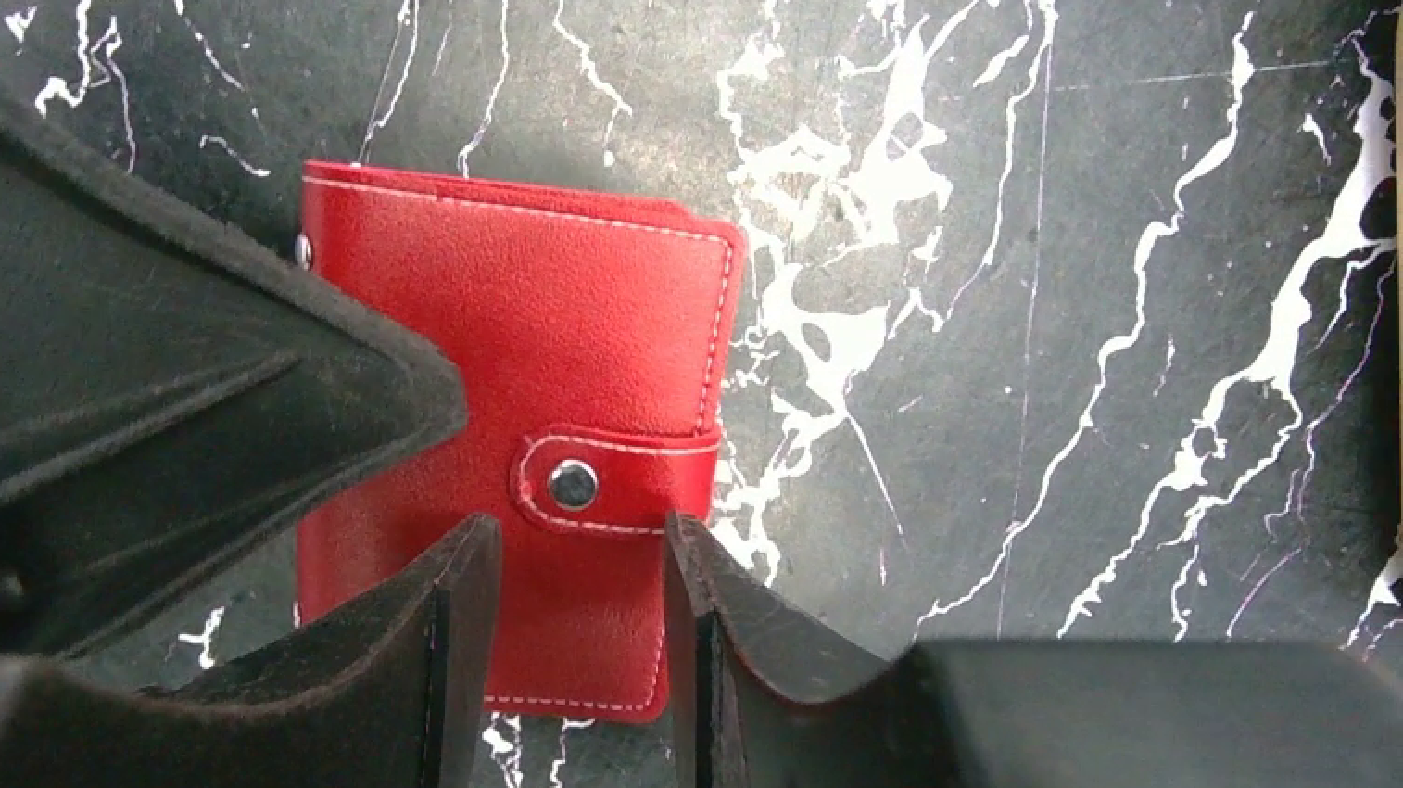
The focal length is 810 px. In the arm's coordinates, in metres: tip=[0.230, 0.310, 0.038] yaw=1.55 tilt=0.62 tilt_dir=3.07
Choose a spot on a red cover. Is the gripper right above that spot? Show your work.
Red cover: pixel (566, 286)
Going straight down, the gripper lands at: (576, 522)
Error right in the picture ~ -0.002 m
Error up in the picture ~ 0.044 m
Picture right, in the arm's axes = (cos(yaw), sin(yaw)) = (cos(1.55), sin(1.55)) = (0.021, 1.000)
Picture up, in the arm's axes = (-sin(yaw), cos(yaw)) = (-1.000, 0.021)
Move = error right * picture right + error up * picture up = -0.002 * (0.021, 1.000) + 0.044 * (-1.000, 0.021) = (-0.044, -0.001) m
Goal = tip + move = (0.230, 0.310) + (-0.044, -0.001) = (0.186, 0.309) m
Distance to move = sqrt((-0.044)**2 + (-0.001)**2) = 0.044 m
Lined up (within 0.02 m)? 0.044 >= 0.02, so no
